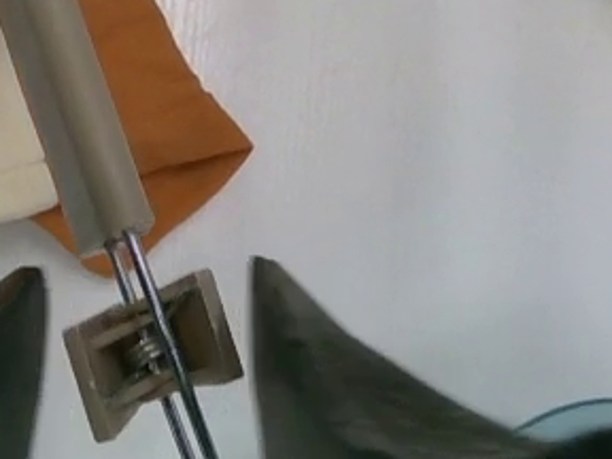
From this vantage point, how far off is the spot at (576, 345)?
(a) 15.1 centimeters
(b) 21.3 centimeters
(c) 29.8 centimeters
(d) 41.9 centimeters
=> (d)
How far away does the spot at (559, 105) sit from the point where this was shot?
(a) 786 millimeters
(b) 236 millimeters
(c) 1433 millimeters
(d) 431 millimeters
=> (d)
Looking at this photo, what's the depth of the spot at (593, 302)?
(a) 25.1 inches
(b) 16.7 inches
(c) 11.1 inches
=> (b)
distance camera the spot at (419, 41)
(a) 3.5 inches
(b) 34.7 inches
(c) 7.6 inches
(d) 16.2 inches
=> (d)
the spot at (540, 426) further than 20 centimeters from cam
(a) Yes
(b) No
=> (a)
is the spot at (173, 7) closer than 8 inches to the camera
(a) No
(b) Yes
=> (a)
